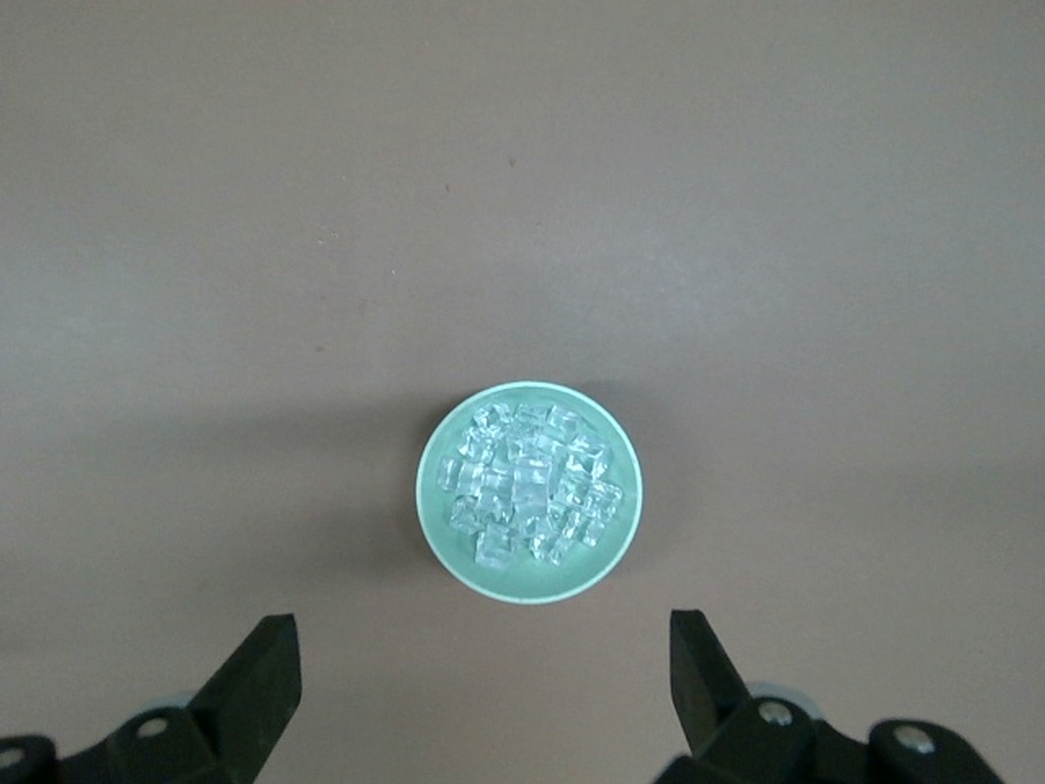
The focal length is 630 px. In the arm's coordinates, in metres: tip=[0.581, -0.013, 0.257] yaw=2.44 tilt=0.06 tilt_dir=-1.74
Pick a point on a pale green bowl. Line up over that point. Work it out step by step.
Pale green bowl: pixel (531, 580)
Going straight down, the gripper lands at: (517, 463)
Offset right in the image ~ 0.008 m
Offset up in the image ~ -0.072 m
Image right, in the arm's axes = (cos(yaw), sin(yaw)) = (cos(2.44), sin(2.44)) = (-0.764, 0.645)
Image up, in the arm's axes = (-sin(yaw), cos(yaw)) = (-0.645, -0.764)
Move = offset right * image right + offset up * image up = 0.008 * (-0.764, 0.645) + (-0.072) * (-0.645, -0.764) = (0.040, 0.060) m
Goal = tip + move = (0.581, -0.013) + (0.040, 0.060) = (0.621, 0.047) m
Distance to move = sqrt(0.040**2 + 0.060**2) = 0.072 m
Lined up before moving (within 0.02 m)? 0.072 >= 0.02, so no
